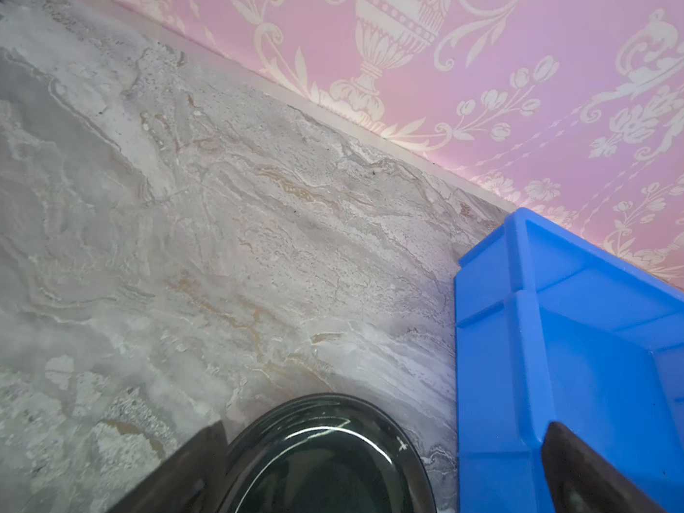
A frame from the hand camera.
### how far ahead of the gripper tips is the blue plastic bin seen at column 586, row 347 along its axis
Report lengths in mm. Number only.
232

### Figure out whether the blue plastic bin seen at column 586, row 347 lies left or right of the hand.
right

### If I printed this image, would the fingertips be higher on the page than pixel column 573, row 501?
yes

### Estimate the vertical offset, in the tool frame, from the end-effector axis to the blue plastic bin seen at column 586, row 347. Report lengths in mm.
down: 175

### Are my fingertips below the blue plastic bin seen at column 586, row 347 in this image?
yes

